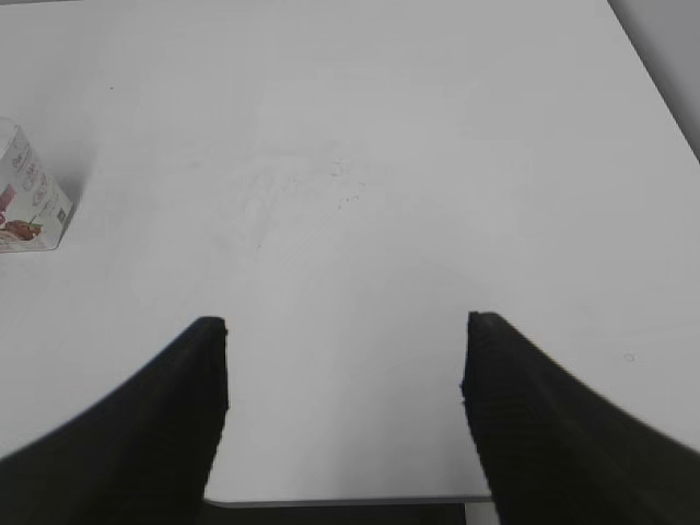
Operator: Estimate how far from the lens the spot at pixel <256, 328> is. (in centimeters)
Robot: 37.8 cm
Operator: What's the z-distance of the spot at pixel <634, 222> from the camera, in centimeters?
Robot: 41.1 cm
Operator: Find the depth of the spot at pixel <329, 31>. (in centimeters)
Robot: 59.5 cm
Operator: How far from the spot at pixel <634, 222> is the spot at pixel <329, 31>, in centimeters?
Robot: 37.2 cm
